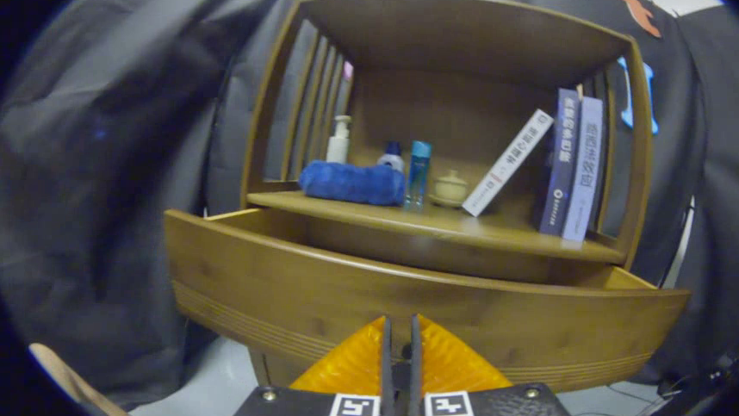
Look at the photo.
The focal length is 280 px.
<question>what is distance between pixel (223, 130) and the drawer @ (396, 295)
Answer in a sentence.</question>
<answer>It's about 749 mm.</answer>
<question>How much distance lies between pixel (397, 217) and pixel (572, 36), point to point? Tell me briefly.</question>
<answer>Roughly 442 mm.</answer>
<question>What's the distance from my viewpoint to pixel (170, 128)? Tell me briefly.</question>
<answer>About 569 mm.</answer>
